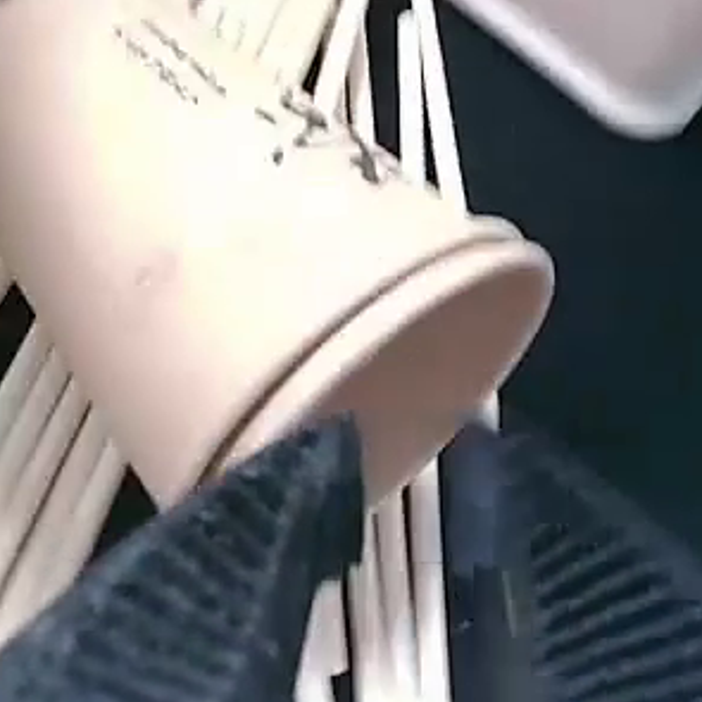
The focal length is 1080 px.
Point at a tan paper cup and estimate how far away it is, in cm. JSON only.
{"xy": [241, 277], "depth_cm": 14.4}
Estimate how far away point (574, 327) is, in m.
0.244
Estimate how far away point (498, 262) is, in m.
0.149
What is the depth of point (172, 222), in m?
0.151
